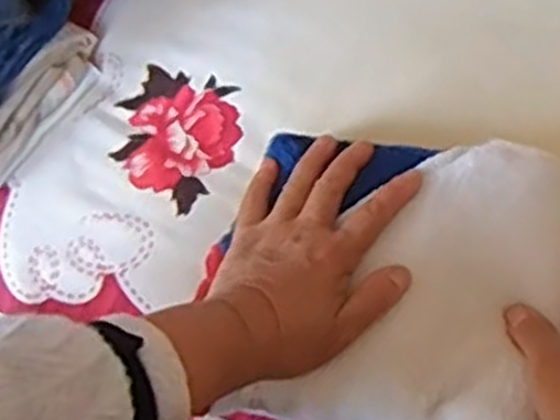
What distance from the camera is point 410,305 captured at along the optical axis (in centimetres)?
52.4

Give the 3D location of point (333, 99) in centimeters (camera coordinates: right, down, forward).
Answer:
(4.1, -8.4, 65.6)

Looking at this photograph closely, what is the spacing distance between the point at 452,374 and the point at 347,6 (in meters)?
0.325

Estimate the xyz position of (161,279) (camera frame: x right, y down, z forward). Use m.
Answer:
(-0.080, 0.046, 0.607)

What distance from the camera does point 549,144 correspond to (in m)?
0.592

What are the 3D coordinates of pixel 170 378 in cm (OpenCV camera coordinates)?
(-5.3, 8.3, 44.6)

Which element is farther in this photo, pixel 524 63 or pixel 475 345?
pixel 524 63

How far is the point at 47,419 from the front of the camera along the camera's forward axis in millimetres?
391

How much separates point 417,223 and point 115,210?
0.739ft

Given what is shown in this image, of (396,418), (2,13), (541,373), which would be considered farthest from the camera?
(2,13)

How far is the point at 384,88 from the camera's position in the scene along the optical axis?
25.71 inches

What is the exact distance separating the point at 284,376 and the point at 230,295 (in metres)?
0.055

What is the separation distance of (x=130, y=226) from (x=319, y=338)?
19.3 centimetres

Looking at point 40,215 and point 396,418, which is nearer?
point 396,418

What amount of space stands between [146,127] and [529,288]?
0.310 meters

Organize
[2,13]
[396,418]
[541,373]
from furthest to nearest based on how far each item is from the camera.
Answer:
[2,13], [396,418], [541,373]

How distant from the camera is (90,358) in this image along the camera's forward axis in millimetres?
412

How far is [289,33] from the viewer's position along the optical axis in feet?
2.260

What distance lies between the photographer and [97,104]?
0.682m

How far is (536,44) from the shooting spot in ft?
2.122

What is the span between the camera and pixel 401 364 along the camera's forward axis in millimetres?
515

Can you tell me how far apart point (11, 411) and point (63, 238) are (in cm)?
26.5

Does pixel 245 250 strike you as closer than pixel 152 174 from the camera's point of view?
Yes
